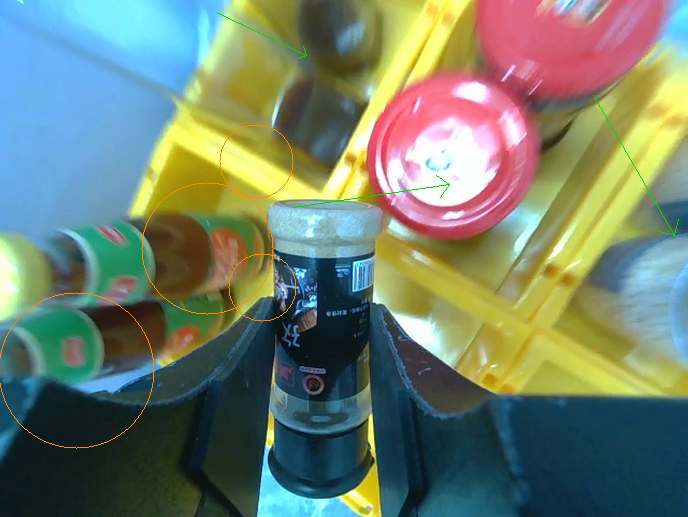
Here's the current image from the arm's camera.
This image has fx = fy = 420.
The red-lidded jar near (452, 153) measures 6.4 cm across.
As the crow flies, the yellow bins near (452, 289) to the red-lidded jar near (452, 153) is 8.0 cm.
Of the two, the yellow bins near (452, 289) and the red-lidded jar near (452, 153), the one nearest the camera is the red-lidded jar.
